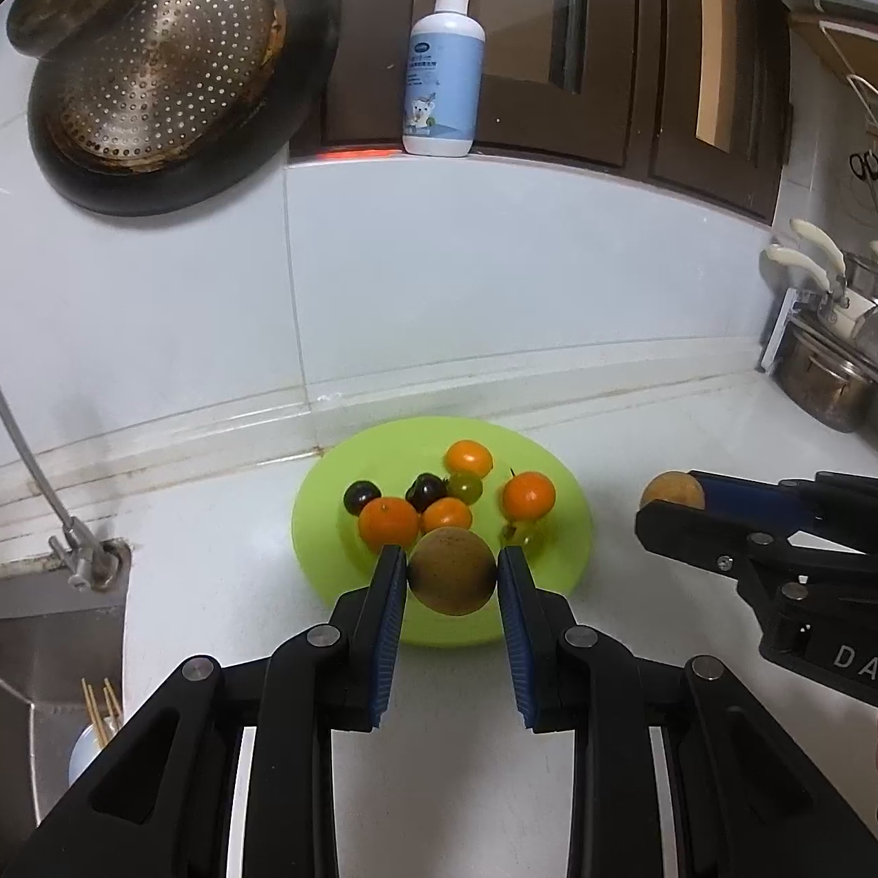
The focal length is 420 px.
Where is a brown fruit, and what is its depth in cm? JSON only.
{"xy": [451, 579], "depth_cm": 11.5}
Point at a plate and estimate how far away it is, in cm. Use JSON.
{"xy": [567, 534], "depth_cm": 29.3}
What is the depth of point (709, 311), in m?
0.481
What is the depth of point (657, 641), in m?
0.239
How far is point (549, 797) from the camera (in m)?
0.164
